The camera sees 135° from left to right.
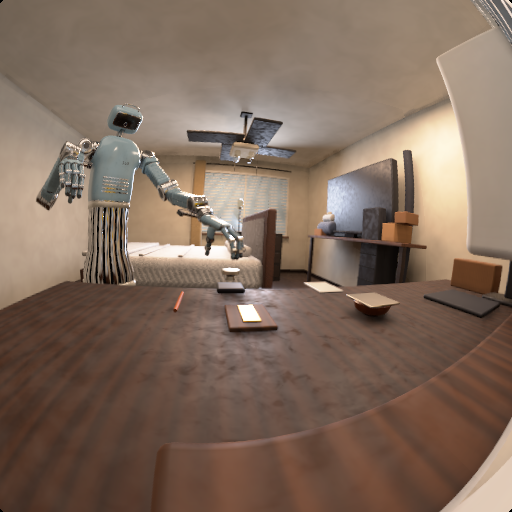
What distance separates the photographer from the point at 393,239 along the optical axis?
6.427ft

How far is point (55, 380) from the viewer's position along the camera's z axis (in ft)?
0.537

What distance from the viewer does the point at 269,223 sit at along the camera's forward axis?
89.65 inches

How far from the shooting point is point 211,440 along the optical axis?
0.153 meters

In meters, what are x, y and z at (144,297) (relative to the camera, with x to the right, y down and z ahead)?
(-0.319, 0.119, 0.556)

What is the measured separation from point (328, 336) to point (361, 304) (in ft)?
0.513

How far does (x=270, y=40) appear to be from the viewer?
120.9 centimetres

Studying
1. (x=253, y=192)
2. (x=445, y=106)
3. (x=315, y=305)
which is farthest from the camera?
(x=253, y=192)

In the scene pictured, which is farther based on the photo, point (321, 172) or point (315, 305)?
point (321, 172)

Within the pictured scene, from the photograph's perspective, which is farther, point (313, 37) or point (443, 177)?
point (443, 177)

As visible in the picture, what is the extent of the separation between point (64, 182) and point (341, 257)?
13.003ft

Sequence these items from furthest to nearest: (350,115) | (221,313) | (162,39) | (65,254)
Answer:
(65,254) → (350,115) → (162,39) → (221,313)

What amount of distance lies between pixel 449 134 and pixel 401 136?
798 millimetres

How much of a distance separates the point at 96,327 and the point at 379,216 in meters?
2.595

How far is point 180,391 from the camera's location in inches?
8.69

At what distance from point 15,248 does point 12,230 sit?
22.9cm

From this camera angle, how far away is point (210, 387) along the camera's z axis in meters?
0.237

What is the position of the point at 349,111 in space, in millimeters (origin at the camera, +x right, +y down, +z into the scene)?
(1244, -1923, 2250)

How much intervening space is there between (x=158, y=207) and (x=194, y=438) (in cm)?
498.3

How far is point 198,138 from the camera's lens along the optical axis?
2485 mm

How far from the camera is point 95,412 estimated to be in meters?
0.146

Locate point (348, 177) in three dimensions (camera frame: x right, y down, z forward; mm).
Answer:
(1385, -1176, 2899)

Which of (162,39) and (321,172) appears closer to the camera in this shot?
(162,39)
